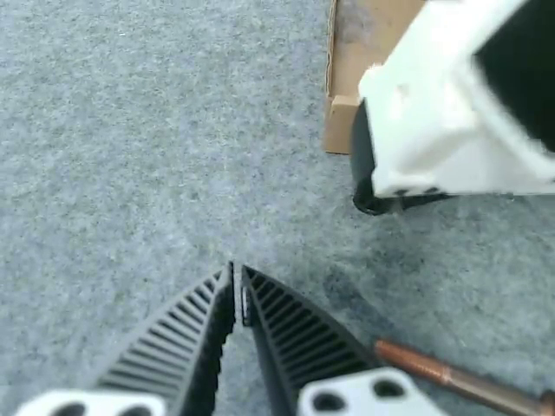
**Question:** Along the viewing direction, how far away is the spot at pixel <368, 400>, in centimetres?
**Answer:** Estimated at 7 centimeters.

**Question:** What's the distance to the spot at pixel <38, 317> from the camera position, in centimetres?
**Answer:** Estimated at 17 centimeters.

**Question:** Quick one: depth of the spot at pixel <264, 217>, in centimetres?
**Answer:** Around 20 centimeters.

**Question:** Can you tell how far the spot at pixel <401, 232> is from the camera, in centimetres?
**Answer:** The camera is 19 centimeters from the spot at pixel <401, 232>.

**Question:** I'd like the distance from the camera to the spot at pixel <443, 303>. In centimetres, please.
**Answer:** 17 centimeters or so.

